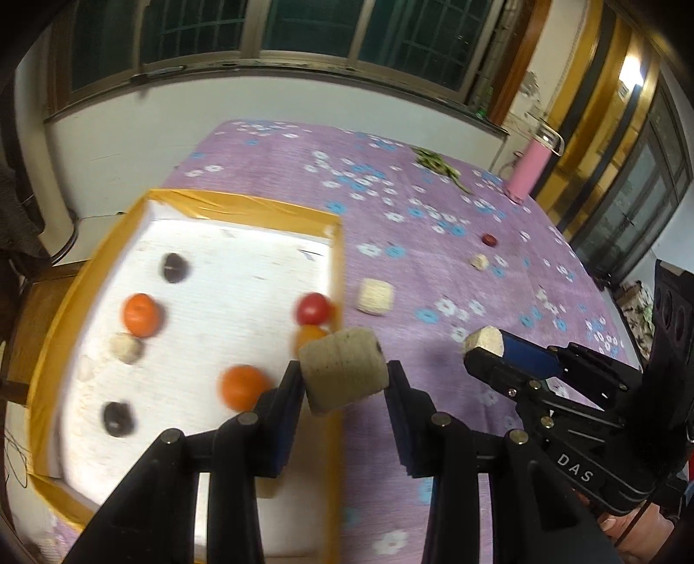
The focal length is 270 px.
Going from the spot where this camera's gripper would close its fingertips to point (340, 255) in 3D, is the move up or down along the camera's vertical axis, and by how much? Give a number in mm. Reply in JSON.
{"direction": "up", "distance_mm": 73}

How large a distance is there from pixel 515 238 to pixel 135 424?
1.959 ft

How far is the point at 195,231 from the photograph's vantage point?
253 millimetres

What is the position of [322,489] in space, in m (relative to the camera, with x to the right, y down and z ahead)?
(-0.014, 0.129, 0.147)

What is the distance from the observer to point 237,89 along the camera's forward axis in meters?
0.840

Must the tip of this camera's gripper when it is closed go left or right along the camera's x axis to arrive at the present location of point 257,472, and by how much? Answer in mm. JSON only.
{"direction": "left", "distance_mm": 25}

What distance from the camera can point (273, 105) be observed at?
0.939 meters

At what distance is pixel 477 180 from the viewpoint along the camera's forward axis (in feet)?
1.878

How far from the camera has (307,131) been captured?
0.486 m

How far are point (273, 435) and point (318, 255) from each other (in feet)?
0.732

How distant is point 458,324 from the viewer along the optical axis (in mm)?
263

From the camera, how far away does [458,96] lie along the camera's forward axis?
100.6cm

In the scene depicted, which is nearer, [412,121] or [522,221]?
[522,221]

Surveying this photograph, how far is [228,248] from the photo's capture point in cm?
25.2

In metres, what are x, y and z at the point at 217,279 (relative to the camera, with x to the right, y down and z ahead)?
(-0.115, -0.018, 0.228)

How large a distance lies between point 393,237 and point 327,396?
267 millimetres

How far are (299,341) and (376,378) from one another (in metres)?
0.100

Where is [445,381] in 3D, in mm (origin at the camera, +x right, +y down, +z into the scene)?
(93, 75, 220)

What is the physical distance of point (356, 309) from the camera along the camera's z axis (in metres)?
0.248

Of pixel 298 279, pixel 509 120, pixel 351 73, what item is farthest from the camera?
pixel 509 120

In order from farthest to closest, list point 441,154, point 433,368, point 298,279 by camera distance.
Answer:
point 441,154, point 298,279, point 433,368

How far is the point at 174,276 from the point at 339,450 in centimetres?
19.6

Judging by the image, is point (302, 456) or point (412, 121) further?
point (412, 121)

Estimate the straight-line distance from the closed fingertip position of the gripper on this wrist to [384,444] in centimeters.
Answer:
9.4

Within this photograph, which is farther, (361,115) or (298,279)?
(361,115)

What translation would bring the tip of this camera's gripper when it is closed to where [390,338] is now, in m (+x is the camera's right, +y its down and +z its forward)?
(0.043, 0.001, 0.106)

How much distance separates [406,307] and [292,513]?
0.212m
